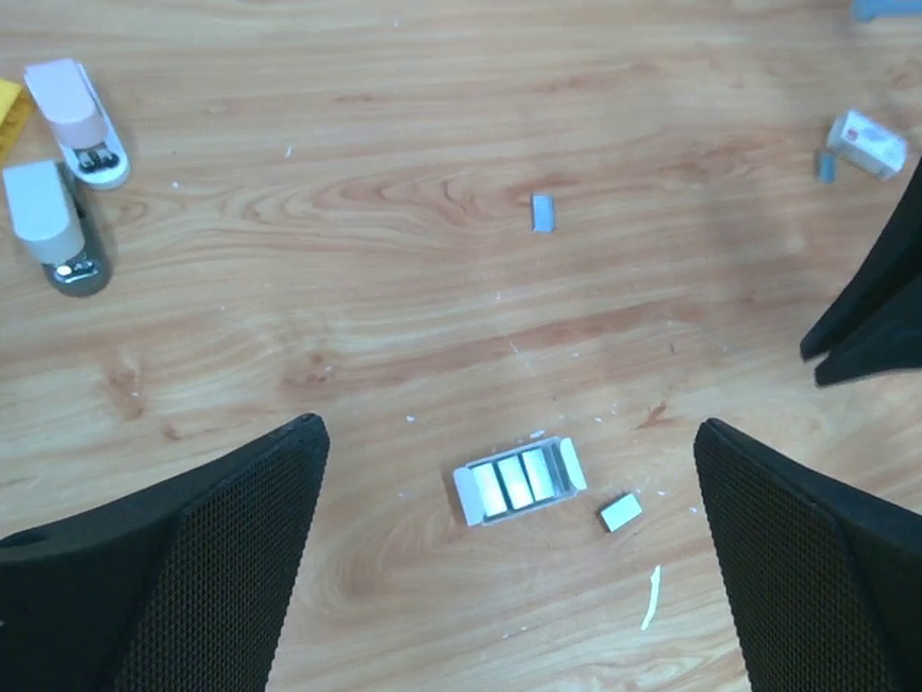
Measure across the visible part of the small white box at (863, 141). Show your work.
True size ≈ 6.1 cm
Endpoints: (833, 124), (903, 165)
Size in the image = √((903 − 833)² + (165 − 124)²) = 81 px
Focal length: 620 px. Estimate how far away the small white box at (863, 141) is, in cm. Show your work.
Depth = focal length × true size ÷ size in the image = 620 × 6.1 ÷ 81 = 46.7 cm
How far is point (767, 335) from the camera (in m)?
0.408
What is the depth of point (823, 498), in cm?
9.4
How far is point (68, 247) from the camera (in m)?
0.281
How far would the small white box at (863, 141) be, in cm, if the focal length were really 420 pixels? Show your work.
Depth = focal length × true size ÷ size in the image = 420 × 6.1 ÷ 81 = 31.6 cm
